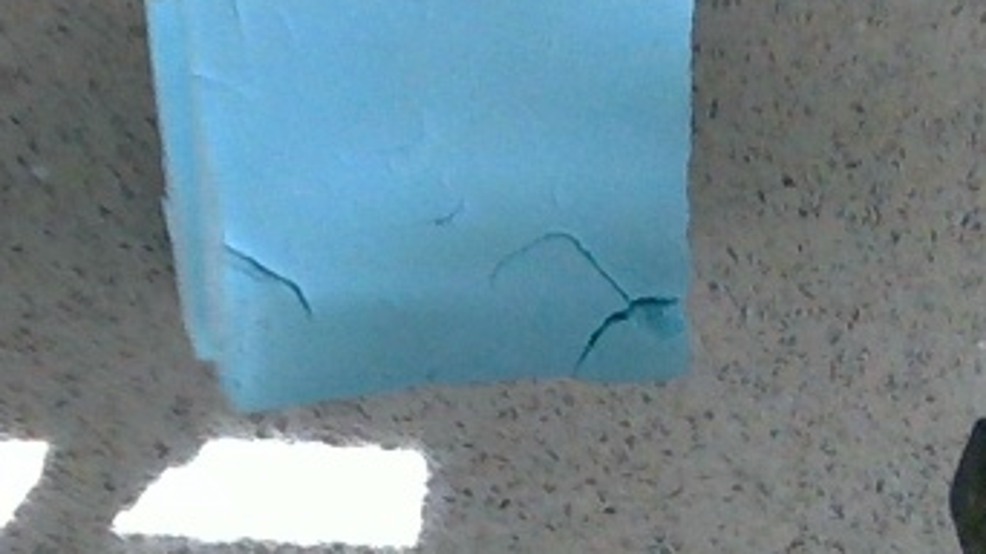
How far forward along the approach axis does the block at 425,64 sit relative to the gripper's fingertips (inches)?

1.8 inches

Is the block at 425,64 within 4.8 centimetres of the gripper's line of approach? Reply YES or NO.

YES

